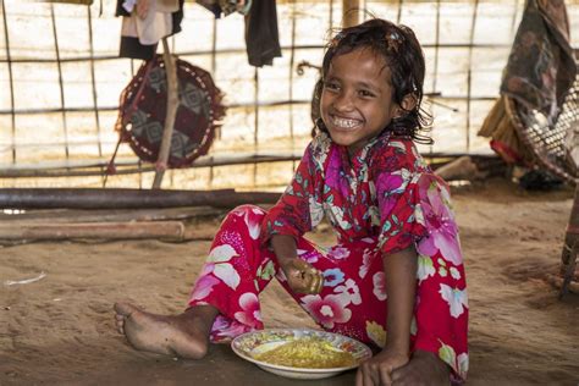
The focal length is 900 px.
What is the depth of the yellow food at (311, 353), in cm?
208.8
